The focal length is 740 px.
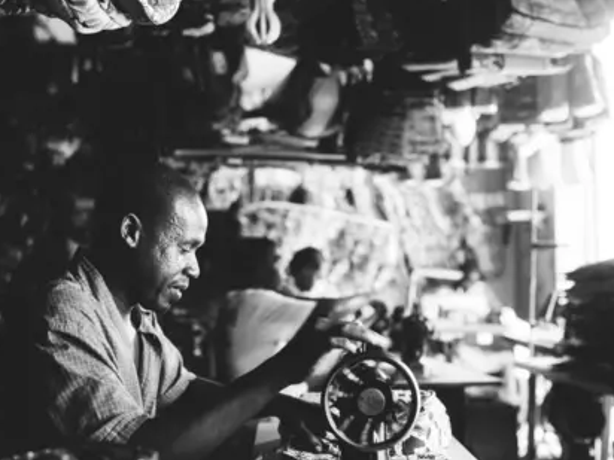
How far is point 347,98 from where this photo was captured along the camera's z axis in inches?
252

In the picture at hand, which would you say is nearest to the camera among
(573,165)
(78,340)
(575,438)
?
(78,340)

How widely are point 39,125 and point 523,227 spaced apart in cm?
738

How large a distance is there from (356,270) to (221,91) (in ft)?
8.36

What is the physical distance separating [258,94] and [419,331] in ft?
7.43

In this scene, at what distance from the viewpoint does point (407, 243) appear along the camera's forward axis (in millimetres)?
8404

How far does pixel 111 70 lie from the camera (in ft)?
19.4

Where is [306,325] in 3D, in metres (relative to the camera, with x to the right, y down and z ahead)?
(0.00, 0.26, 2.02)

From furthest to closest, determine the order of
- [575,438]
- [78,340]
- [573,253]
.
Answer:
[573,253] → [575,438] → [78,340]

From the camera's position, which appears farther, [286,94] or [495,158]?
[495,158]

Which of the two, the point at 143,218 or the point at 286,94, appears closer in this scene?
the point at 143,218

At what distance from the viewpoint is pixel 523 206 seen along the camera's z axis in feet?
36.0

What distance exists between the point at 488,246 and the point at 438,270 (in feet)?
4.37

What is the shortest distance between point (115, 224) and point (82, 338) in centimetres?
46

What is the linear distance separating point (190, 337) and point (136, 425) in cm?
514

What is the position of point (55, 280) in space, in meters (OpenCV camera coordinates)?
(-0.74, 0.15, 2.17)

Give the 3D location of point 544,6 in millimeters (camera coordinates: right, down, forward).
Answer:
(1268, -1193, 4012)

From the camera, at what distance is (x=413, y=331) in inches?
189

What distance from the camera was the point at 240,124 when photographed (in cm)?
624

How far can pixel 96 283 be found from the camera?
230 cm

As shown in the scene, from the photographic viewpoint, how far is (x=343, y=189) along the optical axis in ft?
24.7

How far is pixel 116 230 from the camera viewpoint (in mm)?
2331

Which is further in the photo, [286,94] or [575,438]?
[286,94]
